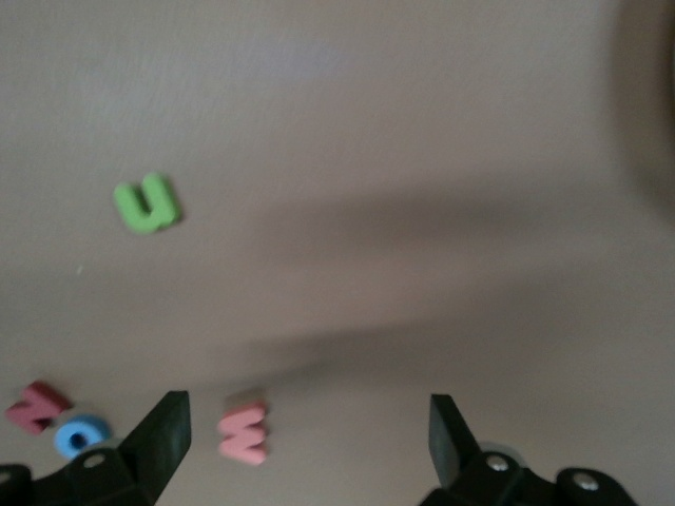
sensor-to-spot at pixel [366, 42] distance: 0.18 m.
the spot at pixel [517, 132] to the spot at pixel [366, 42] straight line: 0.08 m.
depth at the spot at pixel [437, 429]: 0.13 m.
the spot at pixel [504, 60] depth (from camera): 0.19 m.
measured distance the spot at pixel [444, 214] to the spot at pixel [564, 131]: 0.07 m.
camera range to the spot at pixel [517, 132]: 0.19 m.
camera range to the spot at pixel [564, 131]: 0.19 m.
